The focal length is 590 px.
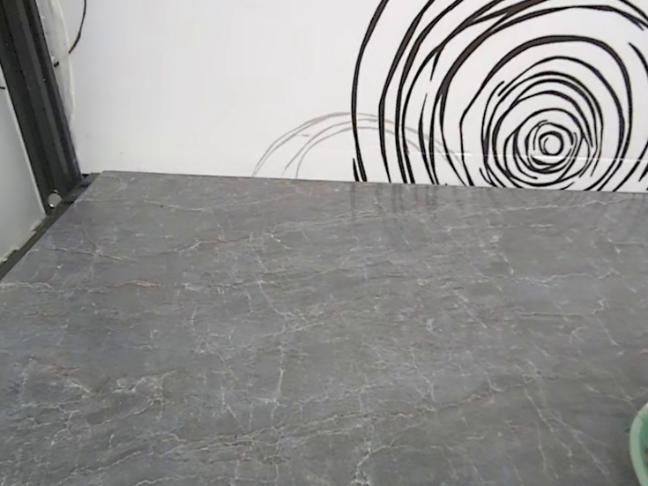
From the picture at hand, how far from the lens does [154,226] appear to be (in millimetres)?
422

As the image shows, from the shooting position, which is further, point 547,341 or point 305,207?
point 305,207

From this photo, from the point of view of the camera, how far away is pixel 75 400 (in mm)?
290

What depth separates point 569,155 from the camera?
0.498 meters

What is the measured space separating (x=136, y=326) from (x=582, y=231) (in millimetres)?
299

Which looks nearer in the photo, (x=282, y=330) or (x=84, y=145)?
(x=282, y=330)

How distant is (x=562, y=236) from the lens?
406 mm

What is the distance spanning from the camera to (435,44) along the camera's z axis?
0.474 meters

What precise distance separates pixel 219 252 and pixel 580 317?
22.3 centimetres

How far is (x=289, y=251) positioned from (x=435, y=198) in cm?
12.8

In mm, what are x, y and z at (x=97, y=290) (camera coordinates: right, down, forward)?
(-140, 28, 362)

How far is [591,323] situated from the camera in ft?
1.099

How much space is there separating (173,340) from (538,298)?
21.1 centimetres

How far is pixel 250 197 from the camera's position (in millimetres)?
457

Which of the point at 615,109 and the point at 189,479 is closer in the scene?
the point at 189,479

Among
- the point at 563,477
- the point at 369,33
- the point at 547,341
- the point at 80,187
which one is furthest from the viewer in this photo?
the point at 80,187

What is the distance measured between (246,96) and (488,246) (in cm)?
24.4

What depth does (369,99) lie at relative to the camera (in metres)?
0.499

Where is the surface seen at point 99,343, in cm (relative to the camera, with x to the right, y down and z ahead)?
(-12.5, 5.2, 32.3)

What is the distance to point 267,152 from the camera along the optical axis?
1.738 feet

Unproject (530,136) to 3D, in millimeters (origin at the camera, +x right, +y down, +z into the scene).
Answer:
(170, -82, 494)

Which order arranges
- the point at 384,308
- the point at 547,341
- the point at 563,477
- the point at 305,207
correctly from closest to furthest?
the point at 563,477, the point at 547,341, the point at 384,308, the point at 305,207

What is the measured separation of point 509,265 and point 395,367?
0.118 m
